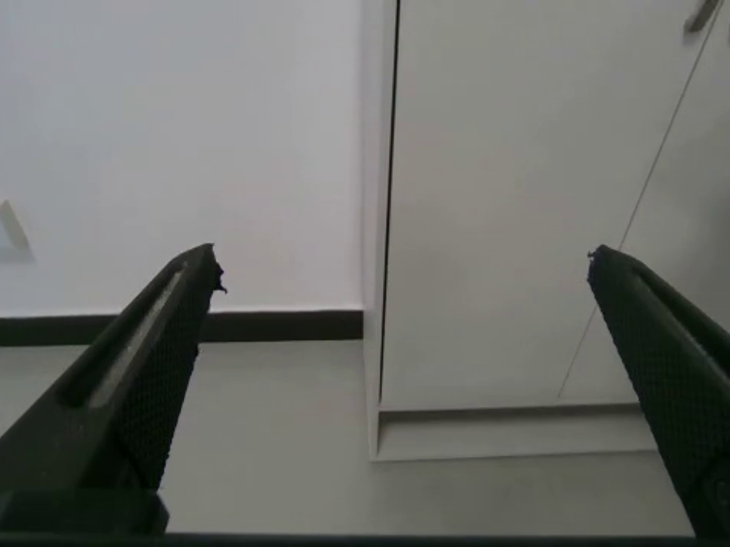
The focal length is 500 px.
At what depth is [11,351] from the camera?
756mm

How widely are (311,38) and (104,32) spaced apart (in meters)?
0.220

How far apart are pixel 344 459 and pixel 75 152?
0.513 metres

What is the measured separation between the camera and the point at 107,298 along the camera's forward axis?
72.6 cm

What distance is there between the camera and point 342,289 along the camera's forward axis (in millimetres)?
745

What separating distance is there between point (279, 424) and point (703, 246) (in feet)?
1.786

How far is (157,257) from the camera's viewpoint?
0.689m

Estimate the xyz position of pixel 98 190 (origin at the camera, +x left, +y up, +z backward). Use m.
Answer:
(0.340, 0.106, -0.629)

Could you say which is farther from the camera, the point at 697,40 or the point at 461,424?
the point at 461,424

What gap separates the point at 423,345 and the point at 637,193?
239mm

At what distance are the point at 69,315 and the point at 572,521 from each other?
75.5 cm

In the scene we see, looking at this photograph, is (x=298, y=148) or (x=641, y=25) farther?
(x=298, y=148)

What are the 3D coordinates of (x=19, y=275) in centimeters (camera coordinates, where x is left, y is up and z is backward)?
(48.9, -0.3, -69.4)

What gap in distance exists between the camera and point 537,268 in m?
0.457

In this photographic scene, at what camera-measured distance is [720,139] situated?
0.387 metres

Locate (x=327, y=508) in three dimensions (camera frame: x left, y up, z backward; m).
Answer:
(0.047, -0.291, -0.609)

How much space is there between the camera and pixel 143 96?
0.568 meters

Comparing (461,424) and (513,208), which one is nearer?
(513,208)

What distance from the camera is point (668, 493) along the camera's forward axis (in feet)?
2.091

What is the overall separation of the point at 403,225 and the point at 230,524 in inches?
16.82

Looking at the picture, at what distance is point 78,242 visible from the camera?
669 millimetres
